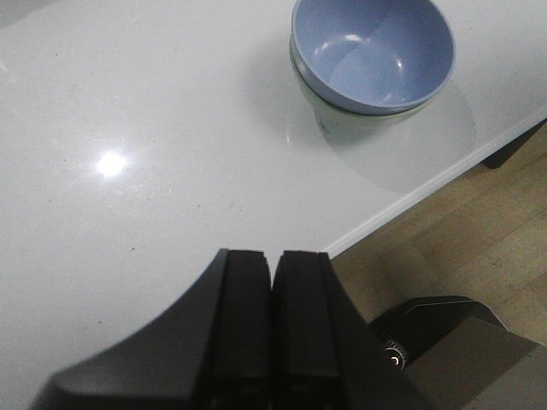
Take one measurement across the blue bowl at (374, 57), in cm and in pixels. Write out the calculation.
Real size ≈ 12.4 cm
Edge pixels: (293, 57), (454, 57)
Size in the image = 454 - 293 = 161 px
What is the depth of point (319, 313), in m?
0.09
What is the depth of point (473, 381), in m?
0.64
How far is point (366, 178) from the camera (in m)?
0.35
